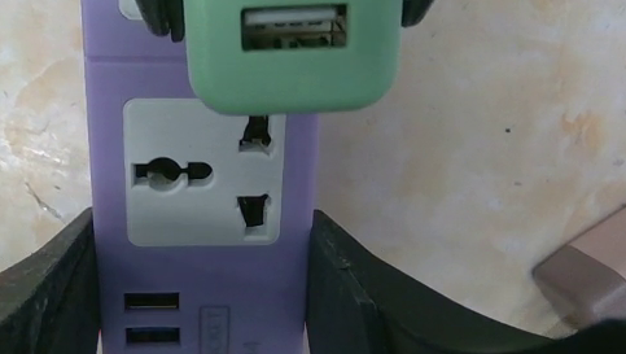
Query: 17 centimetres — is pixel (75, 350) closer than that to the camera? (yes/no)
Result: yes
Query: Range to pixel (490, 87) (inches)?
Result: Pixel (490, 87) sits about 6.5 inches away.
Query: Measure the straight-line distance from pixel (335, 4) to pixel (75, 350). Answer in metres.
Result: Straight line: 0.082 metres.
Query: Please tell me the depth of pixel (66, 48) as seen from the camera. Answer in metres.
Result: Around 0.141 metres.
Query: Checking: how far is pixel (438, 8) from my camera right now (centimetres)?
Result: 15.7 centimetres from the camera.
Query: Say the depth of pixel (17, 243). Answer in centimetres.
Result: Around 15.3 centimetres.
